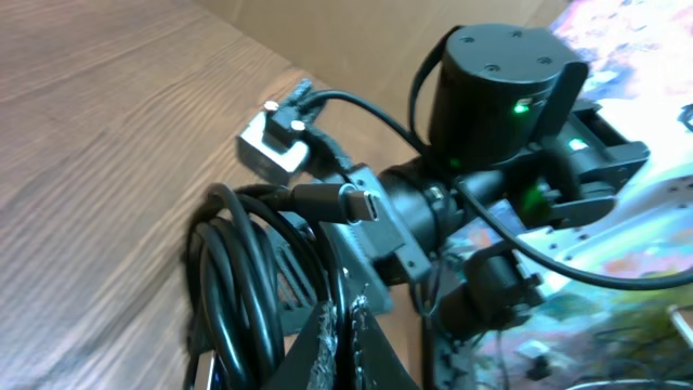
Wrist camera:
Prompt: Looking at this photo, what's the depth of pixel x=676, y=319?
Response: approx. 1112 mm

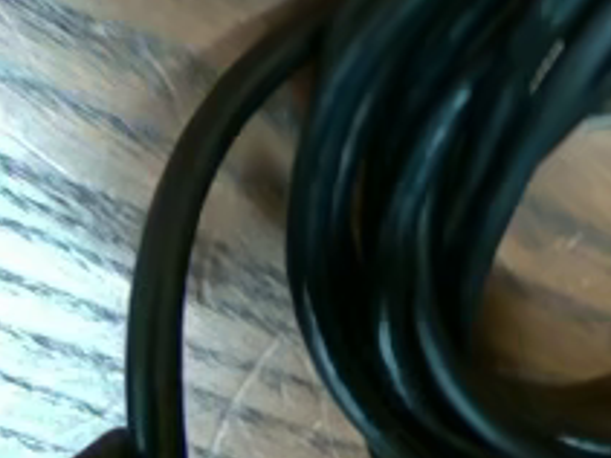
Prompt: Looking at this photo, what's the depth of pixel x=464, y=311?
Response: approx. 105 mm

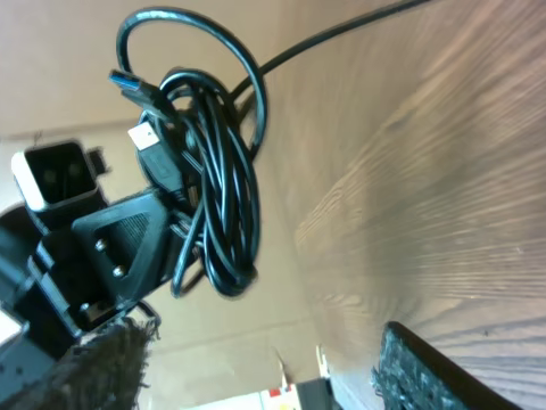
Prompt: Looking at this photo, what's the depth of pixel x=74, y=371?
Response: approx. 64 mm

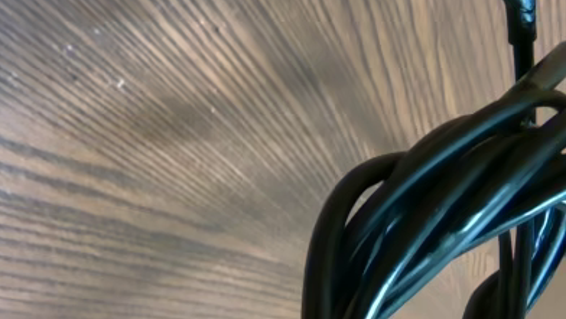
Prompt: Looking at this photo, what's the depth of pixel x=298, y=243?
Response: approx. 322 mm

